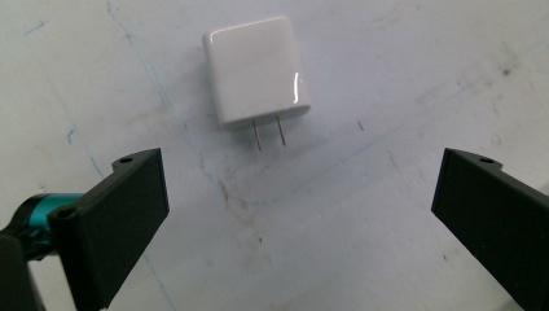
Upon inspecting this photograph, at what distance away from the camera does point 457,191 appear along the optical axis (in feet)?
0.29

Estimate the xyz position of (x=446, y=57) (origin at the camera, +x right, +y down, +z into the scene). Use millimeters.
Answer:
(104, -59, 168)

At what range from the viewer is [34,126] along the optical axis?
15.8 centimetres

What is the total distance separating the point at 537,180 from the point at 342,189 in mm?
114

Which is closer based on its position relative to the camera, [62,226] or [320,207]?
[62,226]

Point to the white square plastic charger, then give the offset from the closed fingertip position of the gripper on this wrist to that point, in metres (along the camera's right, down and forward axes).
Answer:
(257, 70), offset (-0.018, -0.047, 0.022)

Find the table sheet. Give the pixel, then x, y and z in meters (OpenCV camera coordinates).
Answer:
(389,246), at (0.064, 0.051, 0.155)

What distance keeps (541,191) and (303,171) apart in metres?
0.14

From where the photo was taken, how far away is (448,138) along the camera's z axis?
0.533ft

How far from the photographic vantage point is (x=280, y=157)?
159 mm

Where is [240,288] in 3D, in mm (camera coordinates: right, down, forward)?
(-18, 72, 151)

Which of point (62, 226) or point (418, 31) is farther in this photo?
point (418, 31)

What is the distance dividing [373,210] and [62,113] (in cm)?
18.5

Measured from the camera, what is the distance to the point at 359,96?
0.16 metres

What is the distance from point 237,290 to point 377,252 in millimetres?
79

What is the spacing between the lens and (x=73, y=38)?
164 millimetres

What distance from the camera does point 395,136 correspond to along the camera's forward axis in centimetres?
16.2

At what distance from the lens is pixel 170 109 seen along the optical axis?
0.16 m

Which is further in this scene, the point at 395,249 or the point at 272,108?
the point at 395,249
